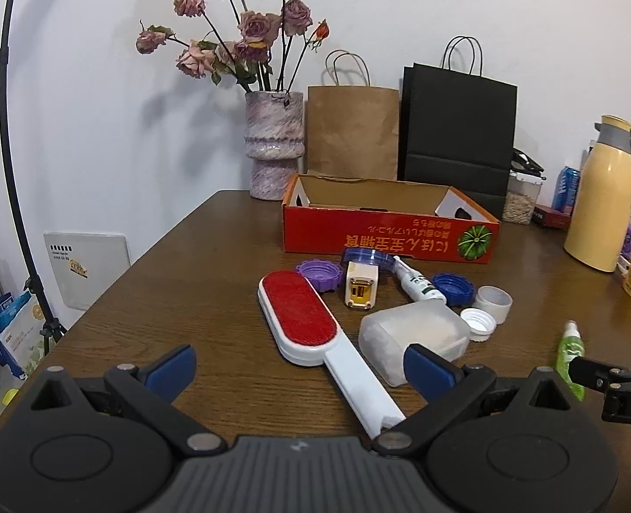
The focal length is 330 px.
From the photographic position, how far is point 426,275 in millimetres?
423

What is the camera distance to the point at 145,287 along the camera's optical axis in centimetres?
36.0

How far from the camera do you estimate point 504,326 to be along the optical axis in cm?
32.2

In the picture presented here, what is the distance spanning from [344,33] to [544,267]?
2.113ft

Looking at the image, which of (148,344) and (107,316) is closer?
(148,344)

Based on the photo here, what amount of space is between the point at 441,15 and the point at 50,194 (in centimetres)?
128.8

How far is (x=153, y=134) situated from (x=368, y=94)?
21.93 inches

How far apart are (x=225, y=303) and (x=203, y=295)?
0.109 feet

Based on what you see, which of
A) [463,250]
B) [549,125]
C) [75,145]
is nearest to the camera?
[463,250]

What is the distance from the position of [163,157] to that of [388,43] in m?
0.638

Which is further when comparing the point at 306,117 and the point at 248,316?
the point at 306,117

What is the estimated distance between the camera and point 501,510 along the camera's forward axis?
0.113 feet

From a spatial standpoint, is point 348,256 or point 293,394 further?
point 348,256

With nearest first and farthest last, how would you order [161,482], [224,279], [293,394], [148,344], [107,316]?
[161,482] < [293,394] < [148,344] < [107,316] < [224,279]

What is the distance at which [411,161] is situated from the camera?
0.637 meters

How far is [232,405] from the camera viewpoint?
0.221 meters

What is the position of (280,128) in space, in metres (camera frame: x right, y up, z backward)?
(-0.068, 0.258, -0.618)

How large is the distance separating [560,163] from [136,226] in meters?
1.250

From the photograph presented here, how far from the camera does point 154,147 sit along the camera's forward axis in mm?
765

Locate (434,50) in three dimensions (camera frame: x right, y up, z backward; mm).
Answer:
(286, 487, -619)

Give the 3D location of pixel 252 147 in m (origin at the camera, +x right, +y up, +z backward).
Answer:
(-0.129, 0.228, -0.643)

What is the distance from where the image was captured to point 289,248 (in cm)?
45.7

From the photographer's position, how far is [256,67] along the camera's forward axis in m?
0.555
